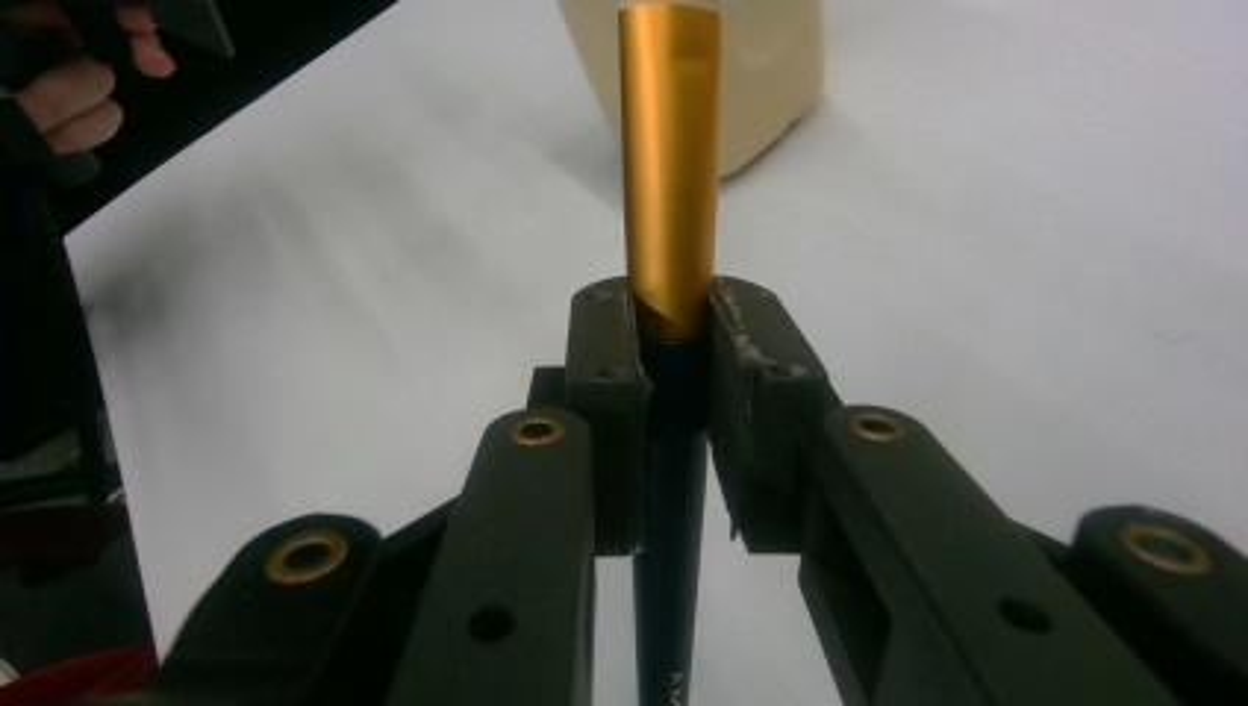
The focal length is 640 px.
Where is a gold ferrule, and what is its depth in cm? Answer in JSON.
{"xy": [669, 33], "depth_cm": 8.0}
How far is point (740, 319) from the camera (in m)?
0.091
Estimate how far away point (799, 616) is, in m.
0.182
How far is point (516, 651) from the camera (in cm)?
4.6
